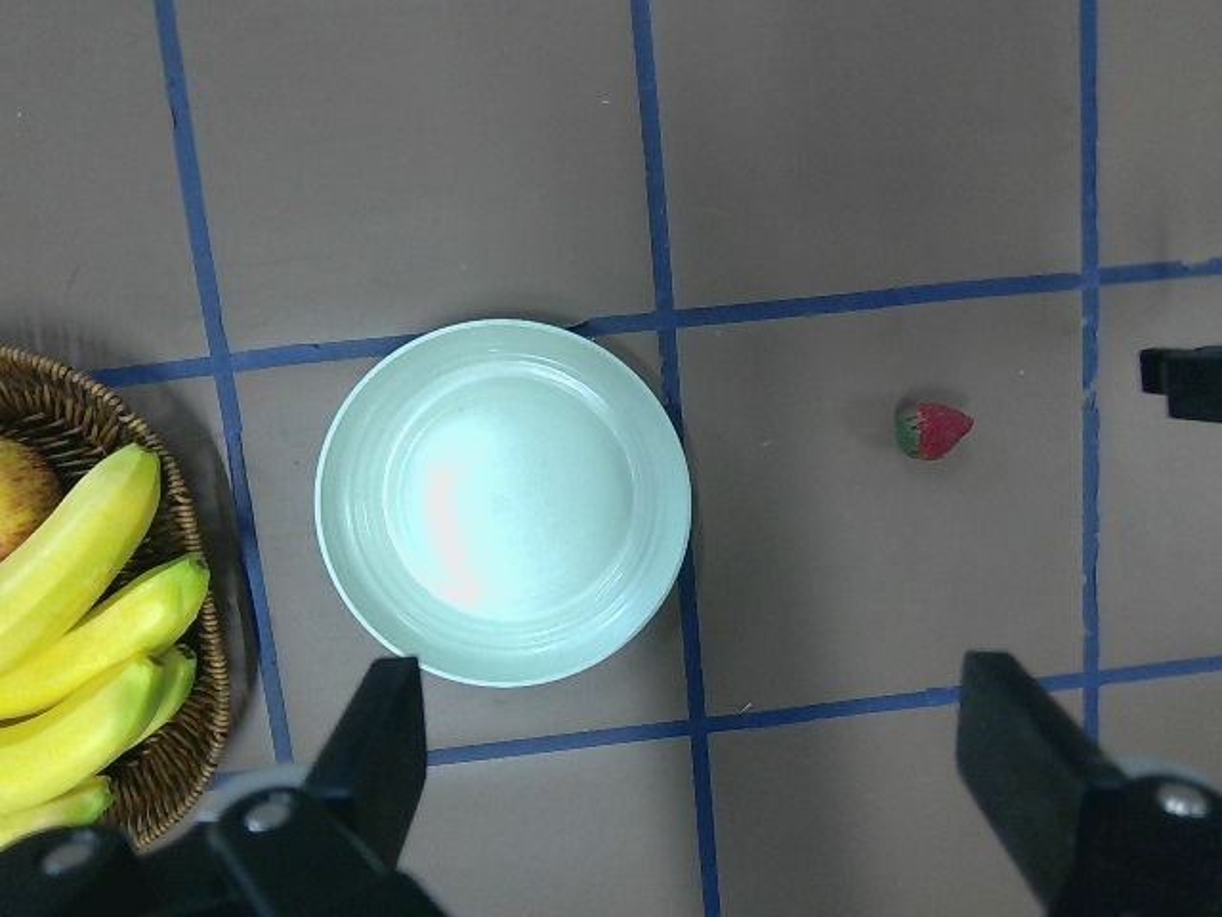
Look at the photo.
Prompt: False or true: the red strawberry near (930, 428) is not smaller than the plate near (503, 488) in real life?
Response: False.

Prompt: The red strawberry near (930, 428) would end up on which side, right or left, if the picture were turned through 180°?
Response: Left.

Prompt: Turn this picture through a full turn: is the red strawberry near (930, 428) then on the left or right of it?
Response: Right.

